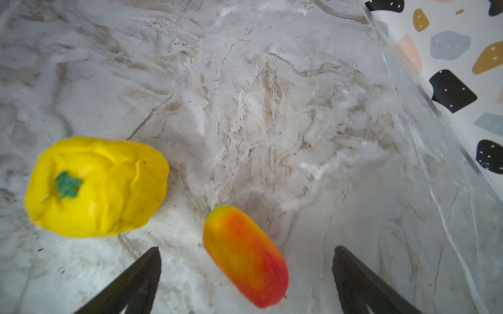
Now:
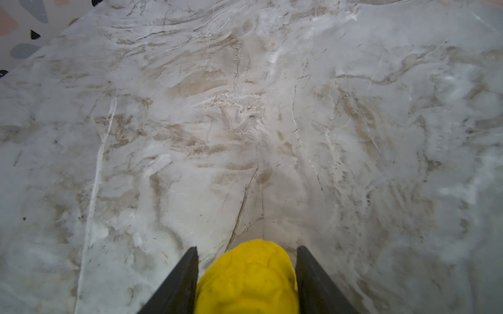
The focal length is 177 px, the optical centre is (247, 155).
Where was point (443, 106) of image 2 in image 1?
[332, 109]
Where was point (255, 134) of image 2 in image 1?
[180, 68]
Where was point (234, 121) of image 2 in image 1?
[165, 49]
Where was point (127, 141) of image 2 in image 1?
[42, 19]
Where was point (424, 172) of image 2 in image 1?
[297, 148]
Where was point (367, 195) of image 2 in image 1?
[250, 149]
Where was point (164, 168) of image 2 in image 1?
[76, 61]
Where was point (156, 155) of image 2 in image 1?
[72, 46]
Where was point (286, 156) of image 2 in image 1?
[200, 97]
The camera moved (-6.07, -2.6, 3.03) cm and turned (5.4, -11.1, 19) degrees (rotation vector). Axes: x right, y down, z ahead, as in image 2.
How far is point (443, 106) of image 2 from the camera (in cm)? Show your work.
Same point in image 1: (332, 109)
Lens distortion: small
Corrected for the turn = (332, 109) rotated by (-5.4, 11.1, -19) degrees = (356, 89)
Disparity in x = 356 − 443 = -87 px
Pixels from centre = 356 − 247 = 109 px
Depth = (focal length × move right − pixels from centre × move ahead) / disparity = (177 × (-6.07) − 109 × 3.03) / (-87) = (-1074.39 − 330.27) / (-87) = -1404.66 / (-87) = 16.1 cm
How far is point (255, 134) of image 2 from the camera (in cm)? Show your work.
Same point in image 1: (180, 68)
Lens distortion: small, but non-square pixels can throw off triangulation
Estimated depth ≈ 17.0 cm
